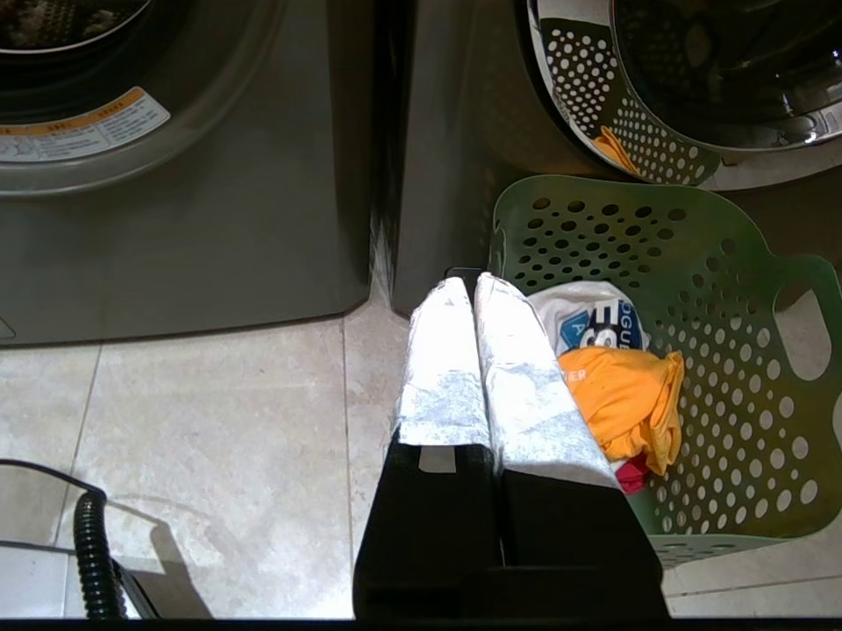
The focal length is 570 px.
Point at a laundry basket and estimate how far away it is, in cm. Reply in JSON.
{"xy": [747, 350], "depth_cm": 59.9}
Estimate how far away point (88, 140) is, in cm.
55.3
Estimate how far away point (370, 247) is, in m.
0.83
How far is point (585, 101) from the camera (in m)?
0.53
